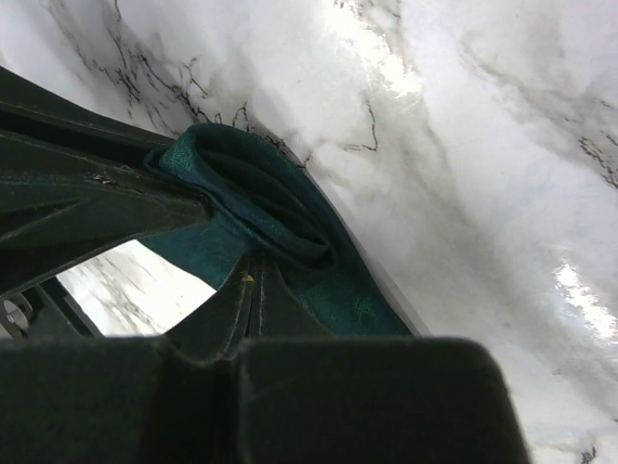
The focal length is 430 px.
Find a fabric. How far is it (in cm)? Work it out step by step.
Pixel: (268, 208)
Opposite edges: (146, 159), (384, 297)
Apparent span = √((384 − 146)² + (297 − 159)²) = 275 px
Actual span ≈ 9.2 cm
Distance from the camera = focal length × actual span / apparent span = 430 × 9.2 / 275 = 14.4 cm
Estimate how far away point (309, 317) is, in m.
0.089
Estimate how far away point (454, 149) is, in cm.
11.5
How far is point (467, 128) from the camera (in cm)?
11.1
